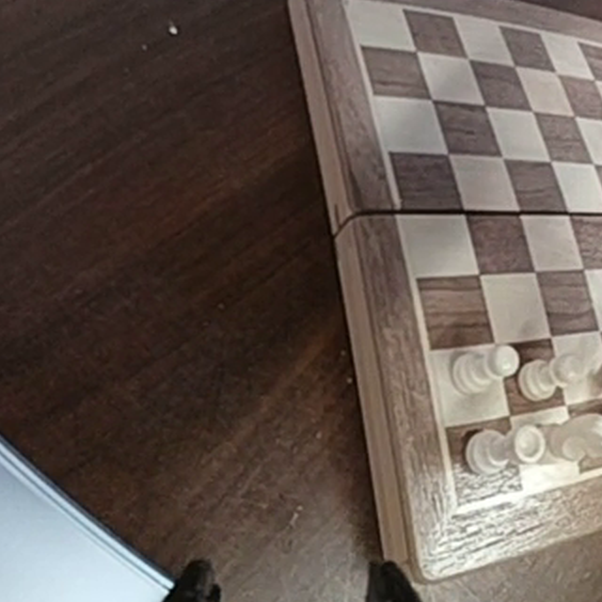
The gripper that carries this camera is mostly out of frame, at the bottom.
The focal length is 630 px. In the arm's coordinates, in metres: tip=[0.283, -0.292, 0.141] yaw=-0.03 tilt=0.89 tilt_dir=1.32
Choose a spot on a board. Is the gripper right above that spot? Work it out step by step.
Board: at (520, 153)
Where the gripper would land: (199, 561)
Offset right in the picture ~ 0.140 m
Offset up in the picture ~ 0.179 m
Picture right, in the arm's axes = (cos(yaw), sin(yaw)) = (cos(-0.03), sin(-0.03)) = (1.000, -0.030)
Picture up, in the arm's axes = (-sin(yaw), cos(yaw)) = (0.030, 1.000)
Move = offset right * picture right + offset up * picture up = 0.140 * (1.000, -0.030) + 0.179 * (0.030, 1.000) = (0.145, 0.175) m
New position = tip + move = (0.283, -0.292) + (0.145, 0.175) = (0.428, -0.117) m
Length of the move = sqrt(0.145**2 + 0.175**2) = 0.227 m
Lined up (within 0.02 m)? 0.227 >= 0.02, so no
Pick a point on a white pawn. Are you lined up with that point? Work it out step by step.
White pawn: at (478, 369)
Where the gripper would land: (199, 561)
Offset right in the picture ~ 0.102 m
Offset up in the picture ~ 0.071 m
Picture right, in the arm's axes = (cos(yaw), sin(yaw)) = (cos(-0.03), sin(-0.03)) = (1.000, -0.030)
Picture up, in the arm's axes = (-sin(yaw), cos(yaw)) = (0.030, 1.000)
Move = offset right * picture right + offset up * picture up = 0.102 * (1.000, -0.030) + 0.071 * (0.030, 1.000) = (0.104, 0.068) m
New position = tip + move = (0.283, -0.292) + (0.104, 0.068) = (0.387, -0.224) m
Length of the move = sqrt(0.104**2 + 0.068**2) = 0.124 m
Lined up (within 0.02 m)? 0.124 >= 0.02, so no
